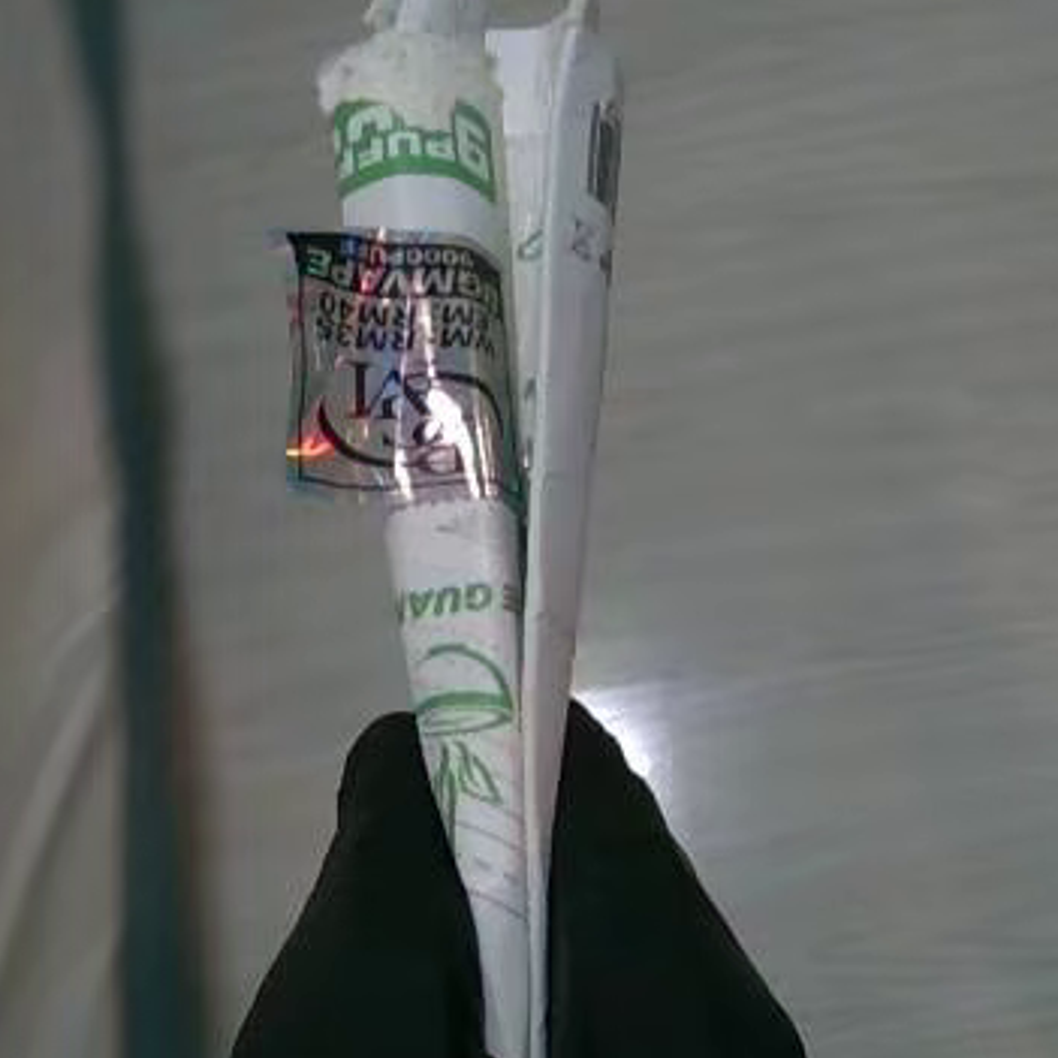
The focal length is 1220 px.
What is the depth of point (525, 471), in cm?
8.8
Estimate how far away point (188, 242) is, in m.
0.934
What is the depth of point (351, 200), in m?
0.095
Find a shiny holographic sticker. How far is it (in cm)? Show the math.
Position in the image: (399, 339)
Edge pixels: (296, 367), (507, 367)
Size in pixels = 507 - 296 = 211 px
Physical size ≈ 1.6 cm
Depth = focal length · physical size / size in pixels = 1220 · 1.6 / 211 = 9.3 cm
